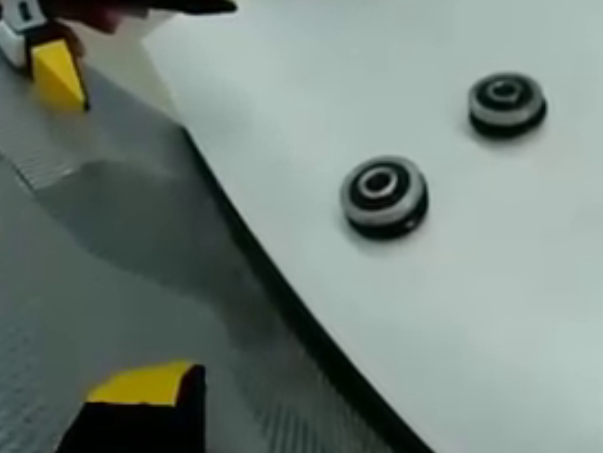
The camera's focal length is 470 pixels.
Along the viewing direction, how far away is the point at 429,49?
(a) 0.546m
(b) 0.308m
(b)
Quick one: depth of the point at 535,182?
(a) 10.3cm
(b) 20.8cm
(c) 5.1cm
(b)
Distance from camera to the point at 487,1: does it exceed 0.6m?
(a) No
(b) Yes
(a)
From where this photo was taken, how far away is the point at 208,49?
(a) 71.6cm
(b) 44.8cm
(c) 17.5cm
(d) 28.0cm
(b)
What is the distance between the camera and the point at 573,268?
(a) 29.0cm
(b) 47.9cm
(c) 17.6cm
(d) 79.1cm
(c)
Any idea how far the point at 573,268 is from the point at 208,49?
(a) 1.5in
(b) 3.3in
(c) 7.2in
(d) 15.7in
(d)
